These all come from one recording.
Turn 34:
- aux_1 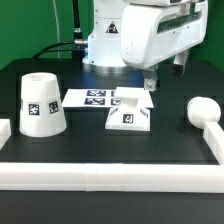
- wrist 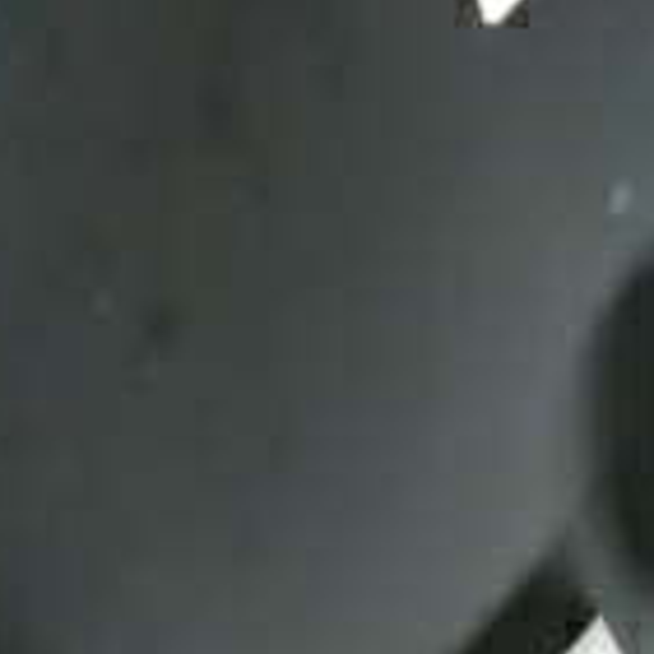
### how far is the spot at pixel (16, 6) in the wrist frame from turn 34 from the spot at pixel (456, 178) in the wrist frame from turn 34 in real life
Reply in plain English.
They're about 110 millimeters apart.

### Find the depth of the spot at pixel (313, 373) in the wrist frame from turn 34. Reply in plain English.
Close to 193 millimeters.

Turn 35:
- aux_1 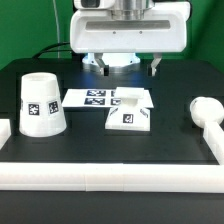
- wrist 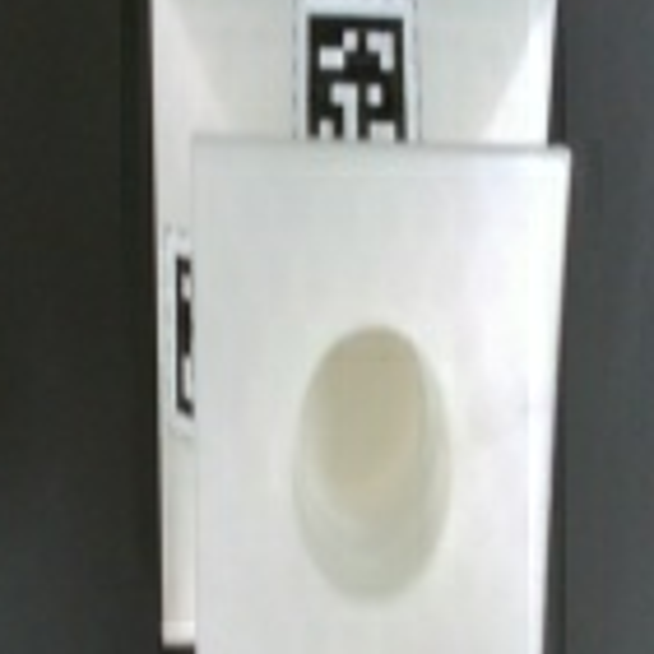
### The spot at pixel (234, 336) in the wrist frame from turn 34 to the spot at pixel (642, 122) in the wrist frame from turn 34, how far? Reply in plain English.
109 millimeters

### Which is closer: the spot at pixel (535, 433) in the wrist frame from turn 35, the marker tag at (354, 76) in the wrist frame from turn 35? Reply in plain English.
It's the spot at pixel (535, 433) in the wrist frame from turn 35.

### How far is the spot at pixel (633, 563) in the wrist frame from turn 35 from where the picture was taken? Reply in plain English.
Maybe 186 millimeters.

